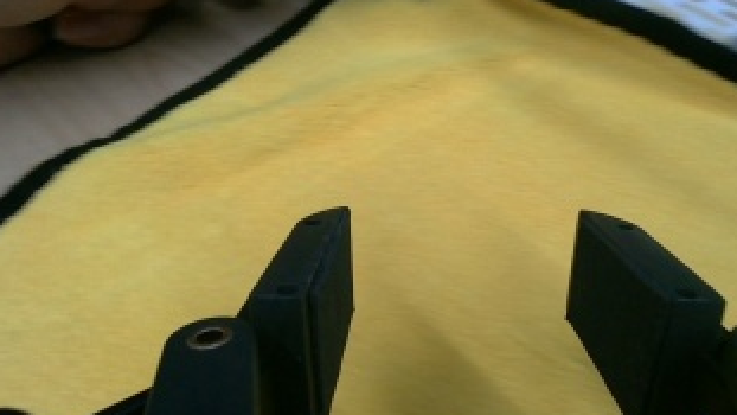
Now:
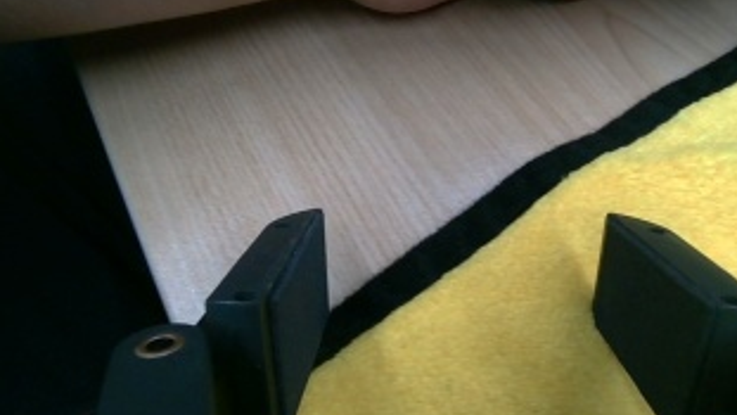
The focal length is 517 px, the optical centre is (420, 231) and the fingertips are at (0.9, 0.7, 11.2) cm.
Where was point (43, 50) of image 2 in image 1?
out of view
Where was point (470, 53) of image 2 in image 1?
[26, 100]
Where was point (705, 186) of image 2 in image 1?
[169, 156]
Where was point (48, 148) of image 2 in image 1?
out of view
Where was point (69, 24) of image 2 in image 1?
out of view
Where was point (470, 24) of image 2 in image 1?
[31, 79]
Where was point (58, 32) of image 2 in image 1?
out of view
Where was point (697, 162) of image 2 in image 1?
[164, 141]
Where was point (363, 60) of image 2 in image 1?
out of view
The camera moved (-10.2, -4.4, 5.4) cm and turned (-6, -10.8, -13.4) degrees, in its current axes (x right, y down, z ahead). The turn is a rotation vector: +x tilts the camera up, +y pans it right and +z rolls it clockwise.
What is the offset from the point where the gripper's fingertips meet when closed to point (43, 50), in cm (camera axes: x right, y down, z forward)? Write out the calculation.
Same point in image 1: out of view, so can't triangulate
Depth ≈ 19.8 cm
Right of the camera ≈ -14.6 cm
Down from the camera ≈ -7.0 cm
Offset = (right, down, depth) − fingertips = (-14.6, -7.0, 19.8) − (0.9, 0.7, 11.2) = (-15.5, -7.7, 8.6) cm
Would the fingertips close on that exact spot? no
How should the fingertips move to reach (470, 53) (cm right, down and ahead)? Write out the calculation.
Same point in image 1: (26, 100)
Lens distortion: small
Corrected for the turn = (26, 100) rotated by (6, 10.8, 13.4) degrees = (192, -13)
Shift in x = 192 − 470 = -278 px
Pixels from centre = 192 − 420 = -228 px
Depth = (focal length × move right − pixels from centre × move ahead) / shift = (517 × (-10.2) − (-228) × 5.4) / (-278) = (-5273.4 − (-1231.2)) / (-278) = -4042.2 / (-278) = 14.5 cm
Right of the camera = (x − centre x) × depth / focal length = (470 − 420) × 14.5 / 517 = 1.4 cm
Down from the camera = (y − centre y) × depth / focal length = (53 − 231) × 14.5 / 517 = -5.0 cm
Offset = (right, down, depth) − fingertips = (1.4, -5.0, 14.5) − (0.9, 0.7, 11.2) = (0.5, -5.7, 3.3) cm
Would the fingertips close on that exact spot? no
